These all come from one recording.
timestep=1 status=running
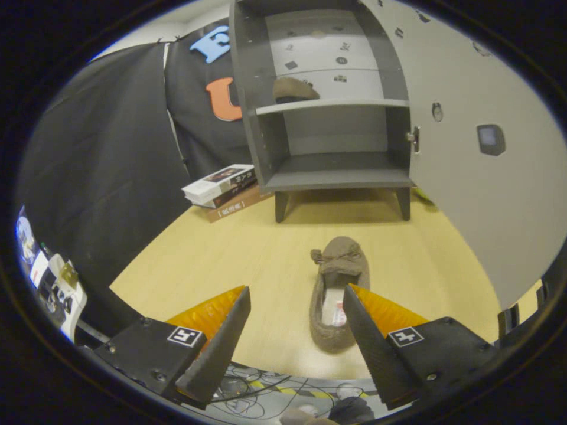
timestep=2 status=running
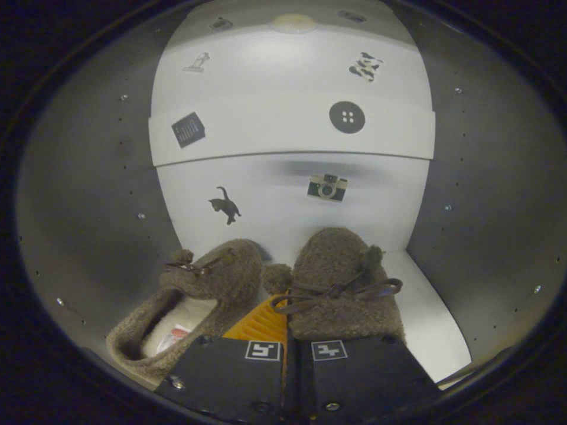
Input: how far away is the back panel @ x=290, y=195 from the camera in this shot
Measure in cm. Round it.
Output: ~22 centimetres
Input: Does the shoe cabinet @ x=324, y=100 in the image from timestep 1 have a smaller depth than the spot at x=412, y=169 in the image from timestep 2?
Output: nope
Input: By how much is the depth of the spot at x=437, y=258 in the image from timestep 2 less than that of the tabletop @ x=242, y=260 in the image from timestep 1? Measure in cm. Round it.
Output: 24 centimetres
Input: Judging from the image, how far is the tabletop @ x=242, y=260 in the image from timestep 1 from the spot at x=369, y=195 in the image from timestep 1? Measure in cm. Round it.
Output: ~46 centimetres
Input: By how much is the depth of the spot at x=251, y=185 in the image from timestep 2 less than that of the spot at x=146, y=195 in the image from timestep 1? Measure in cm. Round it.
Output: 54 centimetres
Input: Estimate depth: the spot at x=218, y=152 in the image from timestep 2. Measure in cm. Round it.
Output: ~19 centimetres
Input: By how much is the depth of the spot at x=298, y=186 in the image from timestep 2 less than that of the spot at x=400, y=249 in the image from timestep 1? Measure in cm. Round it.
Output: 15 centimetres
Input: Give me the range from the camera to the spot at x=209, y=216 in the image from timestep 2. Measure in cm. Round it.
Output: ~24 centimetres
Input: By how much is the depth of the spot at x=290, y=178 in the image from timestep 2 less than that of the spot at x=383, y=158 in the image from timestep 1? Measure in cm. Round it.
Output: 30 centimetres
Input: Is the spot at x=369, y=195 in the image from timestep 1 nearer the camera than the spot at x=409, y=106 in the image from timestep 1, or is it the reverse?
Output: the spot at x=409, y=106 in the image from timestep 1
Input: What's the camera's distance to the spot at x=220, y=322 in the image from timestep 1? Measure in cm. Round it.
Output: ~9 centimetres
